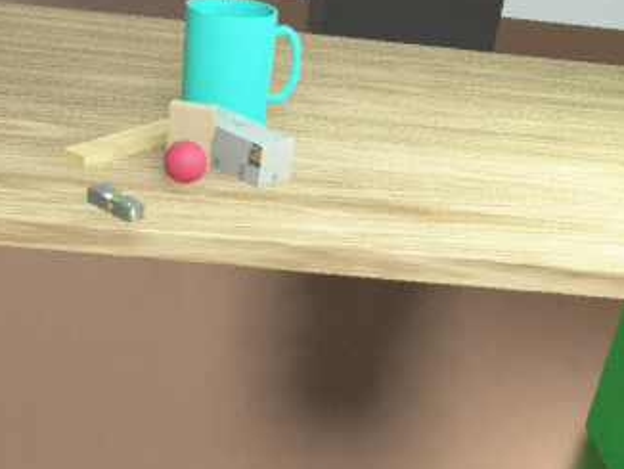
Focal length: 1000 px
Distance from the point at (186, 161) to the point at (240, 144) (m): 0.067
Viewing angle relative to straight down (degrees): 66
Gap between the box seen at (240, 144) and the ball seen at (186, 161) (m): 0.033
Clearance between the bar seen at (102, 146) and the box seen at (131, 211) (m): 0.072
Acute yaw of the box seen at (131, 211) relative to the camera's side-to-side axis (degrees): 39
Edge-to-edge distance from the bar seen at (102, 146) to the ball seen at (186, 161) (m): 0.064
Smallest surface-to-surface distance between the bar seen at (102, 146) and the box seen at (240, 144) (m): 0.018
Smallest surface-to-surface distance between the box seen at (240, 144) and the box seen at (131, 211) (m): 0.142
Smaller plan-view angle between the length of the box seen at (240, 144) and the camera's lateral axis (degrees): 43
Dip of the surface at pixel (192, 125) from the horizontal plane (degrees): 90
